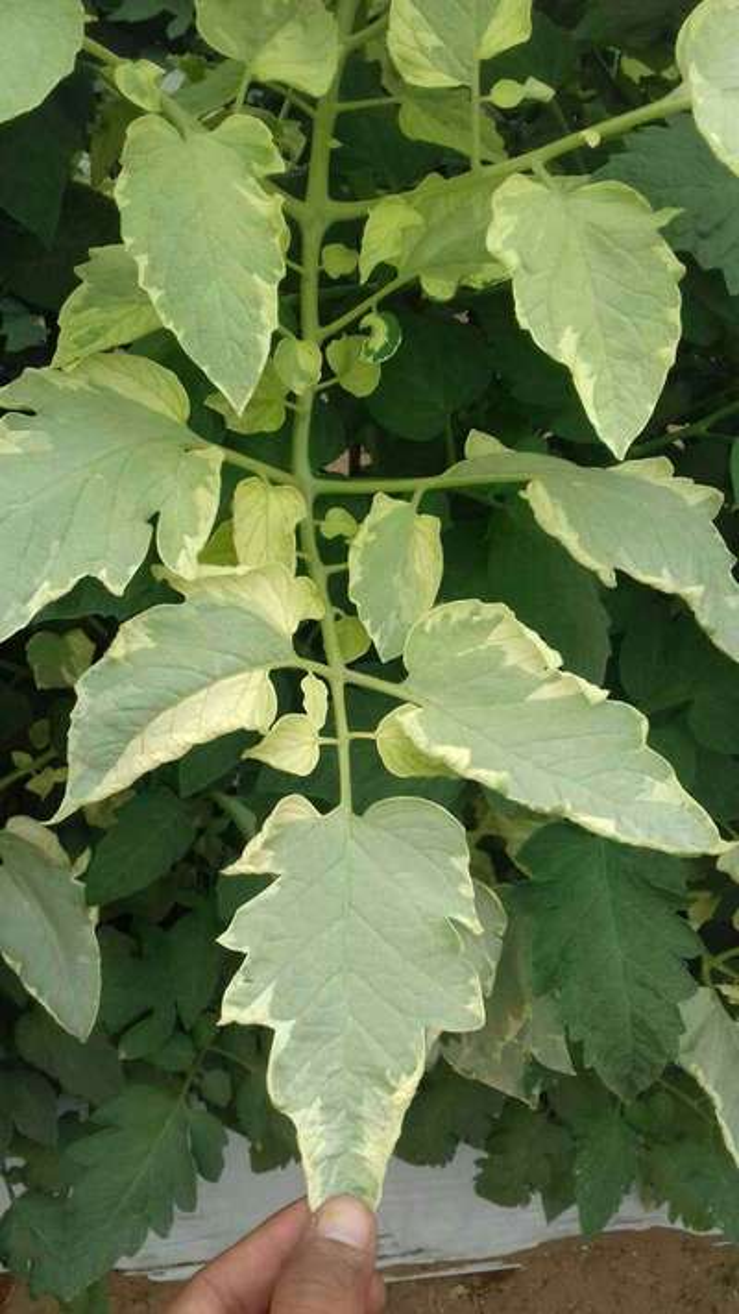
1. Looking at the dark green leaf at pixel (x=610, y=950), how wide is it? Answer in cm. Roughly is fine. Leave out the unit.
5
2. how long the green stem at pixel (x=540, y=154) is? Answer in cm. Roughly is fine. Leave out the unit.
9
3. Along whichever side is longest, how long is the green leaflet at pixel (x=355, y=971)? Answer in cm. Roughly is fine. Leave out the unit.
9
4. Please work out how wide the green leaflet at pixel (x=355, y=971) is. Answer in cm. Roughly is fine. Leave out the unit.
6
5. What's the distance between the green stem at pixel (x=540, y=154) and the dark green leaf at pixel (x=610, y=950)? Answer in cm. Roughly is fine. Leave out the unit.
25
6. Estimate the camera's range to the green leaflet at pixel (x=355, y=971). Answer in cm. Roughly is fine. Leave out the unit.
49
